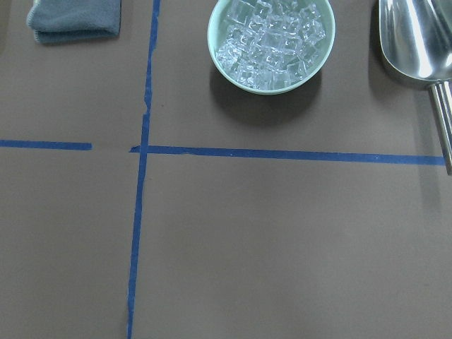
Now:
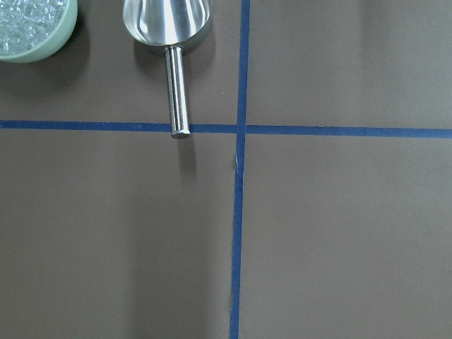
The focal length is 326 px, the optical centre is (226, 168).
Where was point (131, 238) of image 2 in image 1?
[371, 272]
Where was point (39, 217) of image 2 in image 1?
[273, 246]
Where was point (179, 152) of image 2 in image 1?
[421, 185]
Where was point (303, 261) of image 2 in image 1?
out of view
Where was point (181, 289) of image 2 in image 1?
[427, 327]
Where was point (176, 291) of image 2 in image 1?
[421, 328]
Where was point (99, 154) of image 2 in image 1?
[334, 185]
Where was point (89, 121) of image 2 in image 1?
[323, 152]
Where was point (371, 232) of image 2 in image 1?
out of view
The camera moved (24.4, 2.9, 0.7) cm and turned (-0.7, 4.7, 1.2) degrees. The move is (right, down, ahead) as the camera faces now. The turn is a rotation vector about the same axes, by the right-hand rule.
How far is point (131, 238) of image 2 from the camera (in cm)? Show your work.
In image 1: (371, 272)
Lens distortion: small
Without the rotation = (371, 272) rotated by (0.7, -4.7, -1.2) degrees = (342, 262)
Disparity in x = 342 - 131 = 211 px
Pixels from centre = 342 - 226 = 116 px
Depth = (focal length × move right - pixels from centre × move ahead) / disparity = (326 × 24.4 - 116 × 0.7) / 211 = (7954.4 - 81.2) / 211 = 7873.2 / 211 = 37.3 cm
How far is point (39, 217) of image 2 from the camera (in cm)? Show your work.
In image 1: (273, 246)
Lens distortion: small
Without the rotation = (273, 246) rotated by (0.7, -4.7, -1.2) degrees = (247, 240)
Disparity in x = 247 - 39 = 208 px
Pixels from centre = 247 - 226 = 21 px
Depth = (focal length × move right - pixels from centre × move ahead) / disparity = (326 × 24.4 - 21 × 0.7) / 208 = (7954.4 - 14.7) / 208 = 7939.7 / 208 = 38.2 cm
